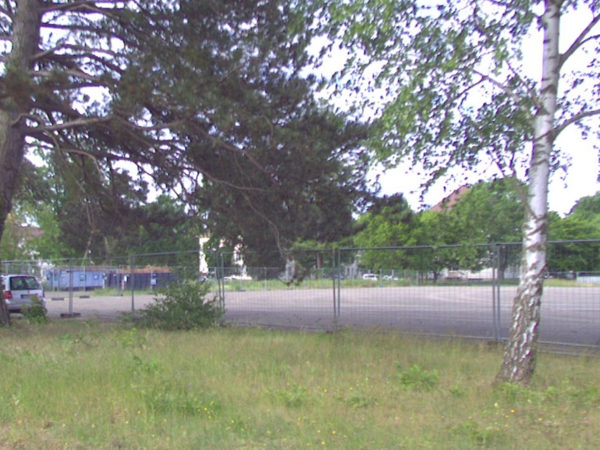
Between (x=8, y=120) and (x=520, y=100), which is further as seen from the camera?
(x=8, y=120)

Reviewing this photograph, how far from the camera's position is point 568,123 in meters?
7.47

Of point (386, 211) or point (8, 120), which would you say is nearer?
point (386, 211)

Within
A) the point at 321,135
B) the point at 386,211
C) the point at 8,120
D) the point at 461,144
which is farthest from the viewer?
the point at 8,120

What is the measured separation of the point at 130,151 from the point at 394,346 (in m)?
13.2

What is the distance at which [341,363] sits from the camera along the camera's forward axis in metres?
8.99

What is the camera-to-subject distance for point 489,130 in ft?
26.1

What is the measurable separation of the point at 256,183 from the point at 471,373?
619 centimetres

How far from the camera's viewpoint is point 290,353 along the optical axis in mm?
9198

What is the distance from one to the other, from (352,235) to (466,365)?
17.2ft

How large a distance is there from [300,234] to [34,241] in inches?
1697

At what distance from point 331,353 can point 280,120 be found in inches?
163

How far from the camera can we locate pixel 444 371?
8.28m

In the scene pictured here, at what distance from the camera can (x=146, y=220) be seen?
62.8 ft

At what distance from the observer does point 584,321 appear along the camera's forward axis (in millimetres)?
20574

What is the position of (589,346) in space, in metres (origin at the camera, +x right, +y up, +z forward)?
(3.99, -1.67, 9.77)

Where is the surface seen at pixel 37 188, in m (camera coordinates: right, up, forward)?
(-8.27, 1.16, 19.68)

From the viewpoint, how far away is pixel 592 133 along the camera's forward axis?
322 inches

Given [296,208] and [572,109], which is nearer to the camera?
[572,109]

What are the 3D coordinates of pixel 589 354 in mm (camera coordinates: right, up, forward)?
(3361, -1505, 8245)

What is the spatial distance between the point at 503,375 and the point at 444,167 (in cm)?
258

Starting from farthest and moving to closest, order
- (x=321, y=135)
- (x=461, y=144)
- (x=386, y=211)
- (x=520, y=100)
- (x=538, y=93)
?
1. (x=386, y=211)
2. (x=321, y=135)
3. (x=461, y=144)
4. (x=520, y=100)
5. (x=538, y=93)

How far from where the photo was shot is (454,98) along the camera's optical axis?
7.93 meters
